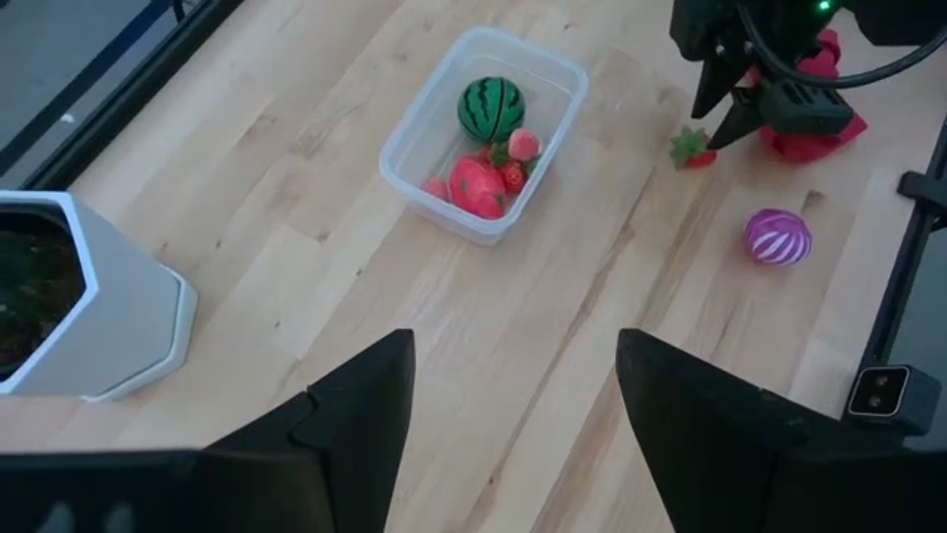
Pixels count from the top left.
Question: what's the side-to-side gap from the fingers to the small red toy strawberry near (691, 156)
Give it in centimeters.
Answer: 19.2 right

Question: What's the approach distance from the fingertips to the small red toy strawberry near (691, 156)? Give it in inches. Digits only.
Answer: 14.4

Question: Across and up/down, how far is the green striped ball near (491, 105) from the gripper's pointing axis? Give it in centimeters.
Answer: 0.2 right and 4.8 up

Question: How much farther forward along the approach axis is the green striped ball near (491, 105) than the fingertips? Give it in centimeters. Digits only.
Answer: 35.0

